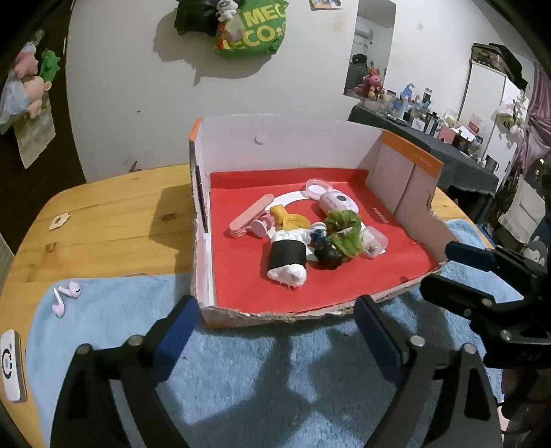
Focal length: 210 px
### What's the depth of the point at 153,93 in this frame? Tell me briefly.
Looking through the camera, the point at 153,93 is about 0.809 meters away.

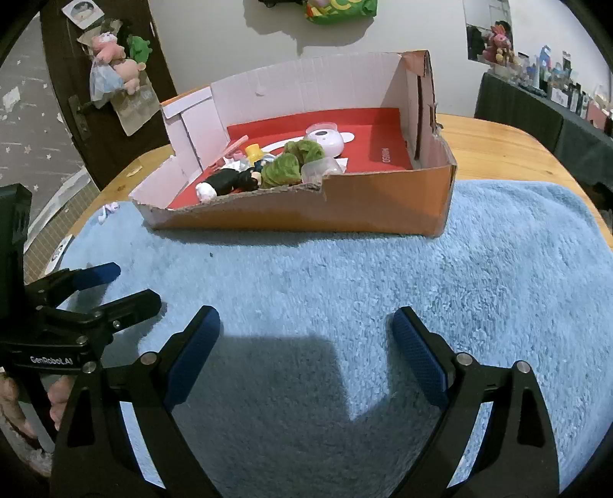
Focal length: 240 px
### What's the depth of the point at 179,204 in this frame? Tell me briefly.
Looking through the camera, the point at 179,204 is about 0.235 meters away.

